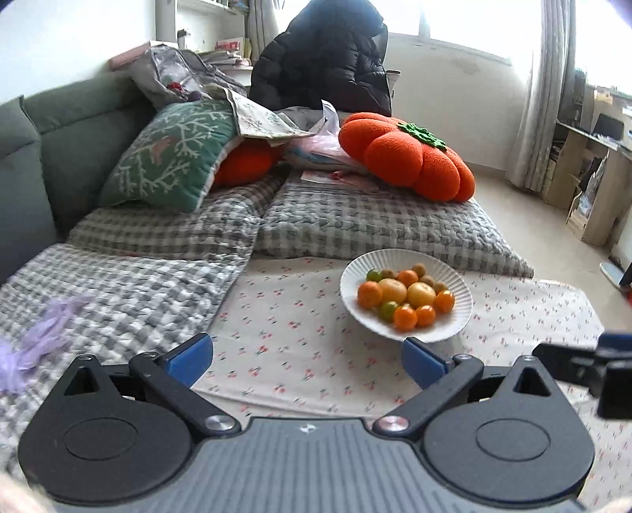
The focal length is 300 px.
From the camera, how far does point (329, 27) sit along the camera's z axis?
1.022 meters

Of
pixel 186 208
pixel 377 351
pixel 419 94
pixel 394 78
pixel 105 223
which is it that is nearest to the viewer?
pixel 377 351

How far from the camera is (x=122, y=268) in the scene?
0.446 m

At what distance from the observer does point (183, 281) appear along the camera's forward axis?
17.14 inches

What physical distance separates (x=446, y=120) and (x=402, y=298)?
7.330 ft

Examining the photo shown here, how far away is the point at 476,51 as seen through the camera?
5.023ft

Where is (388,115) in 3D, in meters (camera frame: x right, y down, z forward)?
(0.322, -0.612, 1.015)

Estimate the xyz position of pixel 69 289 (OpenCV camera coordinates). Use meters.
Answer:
(-0.418, 0.033, 0.394)

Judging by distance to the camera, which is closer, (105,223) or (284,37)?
(105,223)

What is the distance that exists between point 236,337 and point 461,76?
2.461 meters

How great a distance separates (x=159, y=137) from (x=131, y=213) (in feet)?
0.632

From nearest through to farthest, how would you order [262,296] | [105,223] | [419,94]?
[262,296]
[105,223]
[419,94]

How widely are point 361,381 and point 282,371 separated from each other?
104 mm

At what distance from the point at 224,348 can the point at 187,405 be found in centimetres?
35.4

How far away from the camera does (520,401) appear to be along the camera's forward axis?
0.187 ft

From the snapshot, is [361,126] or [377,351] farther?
[361,126]

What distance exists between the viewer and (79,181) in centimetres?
59.1

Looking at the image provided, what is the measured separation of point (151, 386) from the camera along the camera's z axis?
0.235 feet

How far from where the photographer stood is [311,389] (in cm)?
35.2

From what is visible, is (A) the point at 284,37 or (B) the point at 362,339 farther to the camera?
(A) the point at 284,37

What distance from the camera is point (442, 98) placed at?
1.867 m

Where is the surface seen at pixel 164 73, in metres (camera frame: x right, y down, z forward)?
(-0.491, -0.682, 0.760)

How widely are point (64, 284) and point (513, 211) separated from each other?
2269 mm
